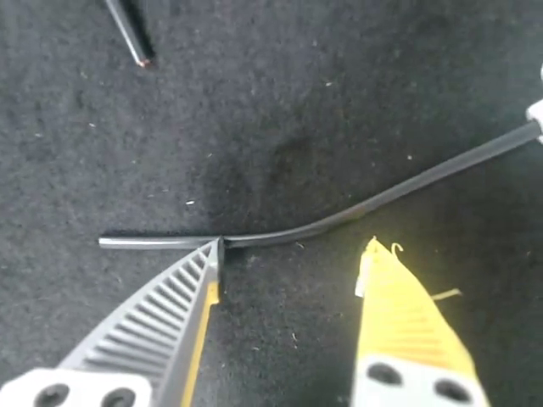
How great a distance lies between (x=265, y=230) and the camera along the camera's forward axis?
120 millimetres

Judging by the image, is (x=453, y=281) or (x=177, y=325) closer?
(x=177, y=325)

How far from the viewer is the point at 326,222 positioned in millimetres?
120

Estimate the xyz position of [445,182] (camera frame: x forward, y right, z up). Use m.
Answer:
(0.118, 0.056, 0.004)

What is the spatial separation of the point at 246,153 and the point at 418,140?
50 mm

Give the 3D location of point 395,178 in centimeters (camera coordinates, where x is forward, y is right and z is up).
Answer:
(11.7, 4.1, 0.6)

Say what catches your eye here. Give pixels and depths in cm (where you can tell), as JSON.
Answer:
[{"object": "black counter", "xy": [254, 102], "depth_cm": 10.8}, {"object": "black cable", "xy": [339, 217]}]

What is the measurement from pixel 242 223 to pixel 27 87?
2.75 inches

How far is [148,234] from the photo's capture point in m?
0.120

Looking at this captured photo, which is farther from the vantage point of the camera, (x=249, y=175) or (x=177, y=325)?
(x=249, y=175)

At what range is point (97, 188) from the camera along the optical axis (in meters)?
0.114

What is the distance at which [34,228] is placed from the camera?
4.65 inches

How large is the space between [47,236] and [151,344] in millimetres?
60

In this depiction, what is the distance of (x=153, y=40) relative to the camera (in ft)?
0.333

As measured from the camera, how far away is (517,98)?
0.361 ft

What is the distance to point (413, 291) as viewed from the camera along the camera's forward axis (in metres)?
0.096

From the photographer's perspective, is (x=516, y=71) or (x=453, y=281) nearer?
(x=516, y=71)

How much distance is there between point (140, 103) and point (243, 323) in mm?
79
